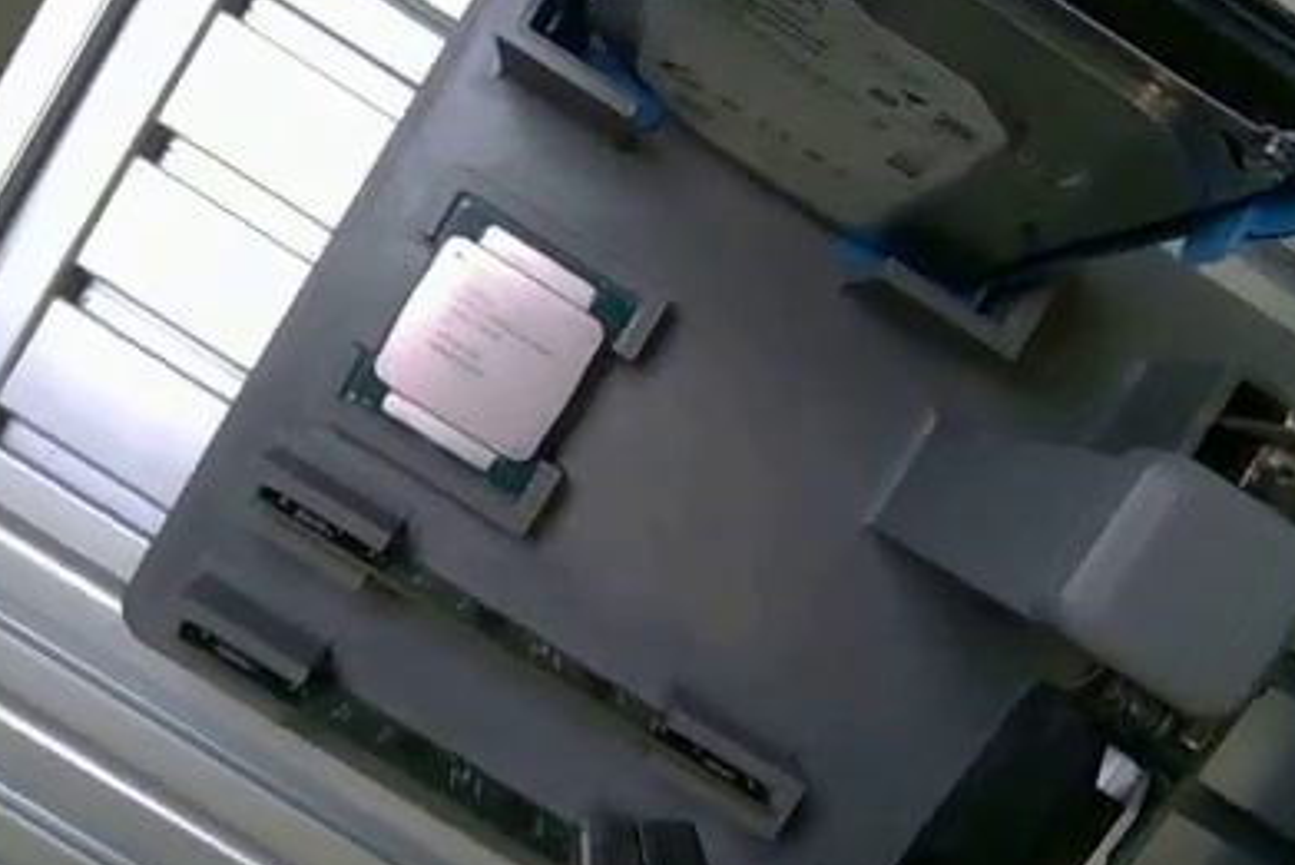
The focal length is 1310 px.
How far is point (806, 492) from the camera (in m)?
0.311
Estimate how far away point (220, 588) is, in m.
0.311
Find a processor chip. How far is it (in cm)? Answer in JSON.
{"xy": [488, 352], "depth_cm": 29.4}
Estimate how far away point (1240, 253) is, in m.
0.311
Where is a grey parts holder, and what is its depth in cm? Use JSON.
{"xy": [693, 611], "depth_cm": 31.4}
